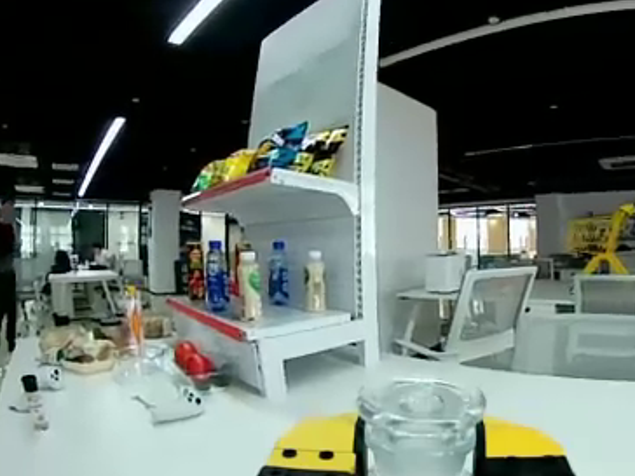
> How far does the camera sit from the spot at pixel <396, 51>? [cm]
287.3 centimetres
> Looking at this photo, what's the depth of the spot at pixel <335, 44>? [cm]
117.3 centimetres
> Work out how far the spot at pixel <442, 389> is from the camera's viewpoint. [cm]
10.0 centimetres
